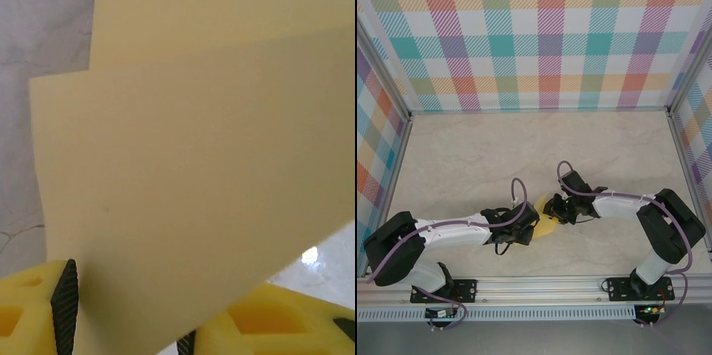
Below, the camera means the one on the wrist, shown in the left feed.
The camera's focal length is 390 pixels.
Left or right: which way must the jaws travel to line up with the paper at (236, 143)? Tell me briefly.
The side of the gripper that the paper at (236, 143) is on is the right.
